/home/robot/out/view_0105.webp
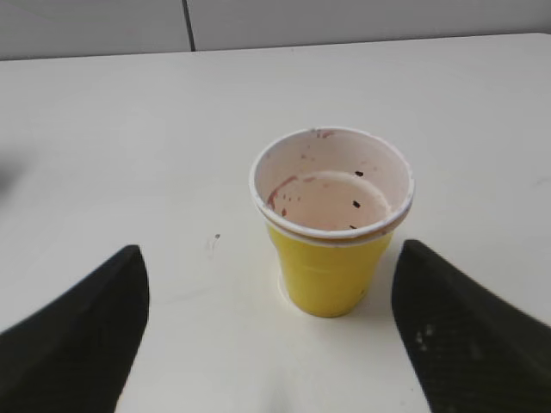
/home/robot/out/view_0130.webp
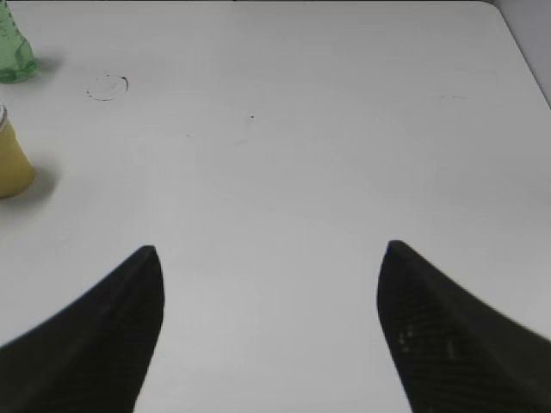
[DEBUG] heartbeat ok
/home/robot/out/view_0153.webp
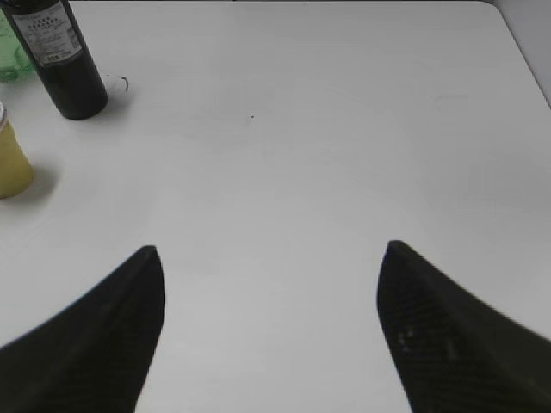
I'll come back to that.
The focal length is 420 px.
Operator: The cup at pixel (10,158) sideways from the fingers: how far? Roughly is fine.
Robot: 243 mm to the left
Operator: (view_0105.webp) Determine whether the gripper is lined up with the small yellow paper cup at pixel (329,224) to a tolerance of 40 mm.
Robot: no
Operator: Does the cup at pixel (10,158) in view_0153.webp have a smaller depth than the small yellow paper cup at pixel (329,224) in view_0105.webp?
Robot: no
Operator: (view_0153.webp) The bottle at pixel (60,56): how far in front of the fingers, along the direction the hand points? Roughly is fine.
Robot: about 357 mm
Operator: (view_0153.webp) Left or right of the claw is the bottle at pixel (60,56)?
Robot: left
